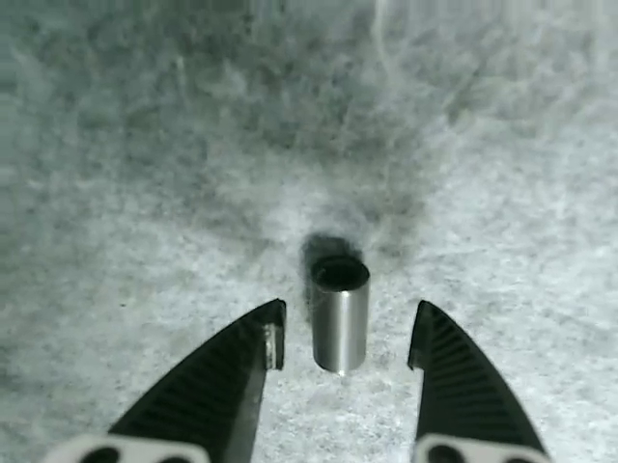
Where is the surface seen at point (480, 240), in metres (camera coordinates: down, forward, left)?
(0.003, 0.138, -0.051)

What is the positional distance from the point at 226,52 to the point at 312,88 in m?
0.02

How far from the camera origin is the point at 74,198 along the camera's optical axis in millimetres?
141

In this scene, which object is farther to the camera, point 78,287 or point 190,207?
point 78,287

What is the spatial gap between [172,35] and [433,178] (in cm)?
8.1

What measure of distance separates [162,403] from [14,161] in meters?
0.10

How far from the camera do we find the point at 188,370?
0.10 m

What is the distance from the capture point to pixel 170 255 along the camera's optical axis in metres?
0.15

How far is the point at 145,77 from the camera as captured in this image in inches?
4.72

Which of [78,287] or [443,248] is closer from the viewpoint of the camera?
[443,248]

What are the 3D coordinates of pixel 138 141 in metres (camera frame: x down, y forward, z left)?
(-0.027, 0.129, 0.054)

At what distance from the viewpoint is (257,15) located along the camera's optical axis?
0.361ft

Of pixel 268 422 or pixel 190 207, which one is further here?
pixel 268 422

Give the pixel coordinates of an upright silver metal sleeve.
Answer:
(341, 313)

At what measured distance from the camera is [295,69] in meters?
0.12

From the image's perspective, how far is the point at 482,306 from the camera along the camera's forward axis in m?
0.15

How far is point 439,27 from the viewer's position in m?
0.11

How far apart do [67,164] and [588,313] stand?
0.18 metres
